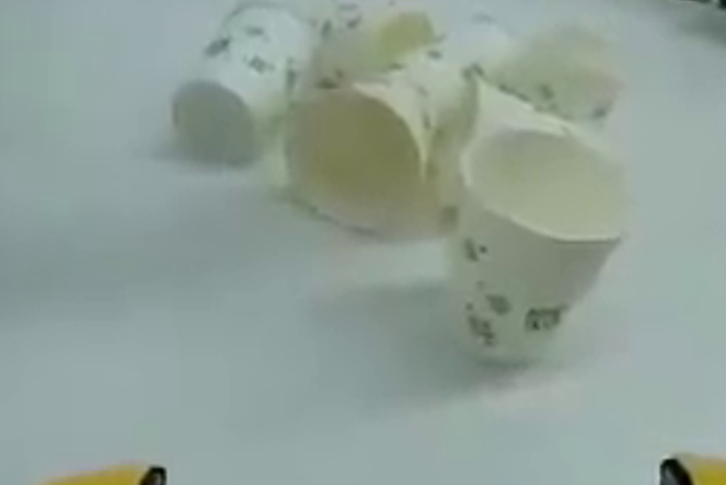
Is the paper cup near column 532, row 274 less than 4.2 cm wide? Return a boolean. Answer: false
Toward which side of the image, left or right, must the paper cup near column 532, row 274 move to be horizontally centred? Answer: left
